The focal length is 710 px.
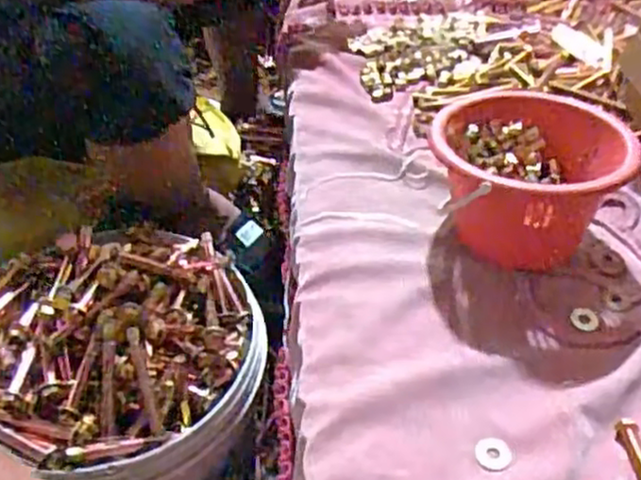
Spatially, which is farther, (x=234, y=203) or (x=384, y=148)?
(x=234, y=203)

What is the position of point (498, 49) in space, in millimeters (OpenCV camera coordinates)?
(229, -245, 905)

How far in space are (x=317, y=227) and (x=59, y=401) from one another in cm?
28.6

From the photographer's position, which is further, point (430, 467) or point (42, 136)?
point (42, 136)

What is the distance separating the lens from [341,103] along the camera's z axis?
838 mm

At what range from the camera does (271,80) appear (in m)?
1.50

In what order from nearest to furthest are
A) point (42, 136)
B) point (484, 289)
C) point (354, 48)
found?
point (484, 289)
point (354, 48)
point (42, 136)

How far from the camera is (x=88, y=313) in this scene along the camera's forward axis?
67.1cm

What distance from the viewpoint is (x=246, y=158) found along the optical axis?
1052 mm

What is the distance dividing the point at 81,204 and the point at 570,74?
709 mm

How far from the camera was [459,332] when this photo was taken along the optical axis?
1.983 ft

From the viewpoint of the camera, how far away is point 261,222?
3.445 ft

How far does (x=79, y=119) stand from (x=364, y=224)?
513mm

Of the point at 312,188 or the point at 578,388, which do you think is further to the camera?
the point at 312,188

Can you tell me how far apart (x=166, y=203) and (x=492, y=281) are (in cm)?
55.3

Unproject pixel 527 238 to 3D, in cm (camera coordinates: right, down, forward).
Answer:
(19.4, -0.2, 66.4)

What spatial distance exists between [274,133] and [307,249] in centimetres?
50.6

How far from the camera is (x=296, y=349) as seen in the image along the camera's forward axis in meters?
0.61

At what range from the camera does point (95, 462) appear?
2.049 ft

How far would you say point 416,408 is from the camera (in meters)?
0.54

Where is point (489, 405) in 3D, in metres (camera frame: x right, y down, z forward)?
(0.129, 0.126, 0.544)

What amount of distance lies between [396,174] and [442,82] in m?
0.19

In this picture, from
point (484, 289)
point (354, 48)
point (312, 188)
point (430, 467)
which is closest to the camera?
point (430, 467)
